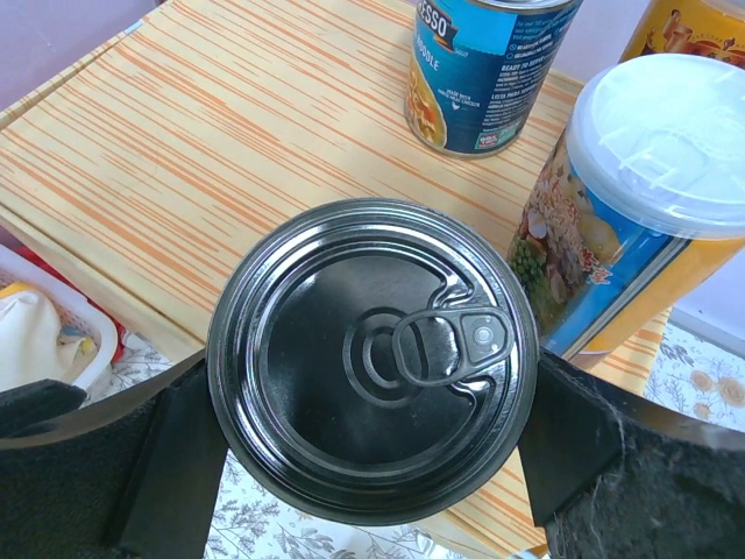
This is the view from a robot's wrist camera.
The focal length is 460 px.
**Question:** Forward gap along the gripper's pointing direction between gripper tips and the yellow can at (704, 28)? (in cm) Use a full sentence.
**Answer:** The along-axis distance from the fingertips to the yellow can at (704, 28) works out to 10.8 cm.

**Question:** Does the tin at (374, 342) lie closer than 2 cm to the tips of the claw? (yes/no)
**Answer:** no

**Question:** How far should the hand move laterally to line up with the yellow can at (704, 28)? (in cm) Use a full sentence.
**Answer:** Measured left/right from the fingertips, the yellow can at (704, 28) sits 12.8 cm right.

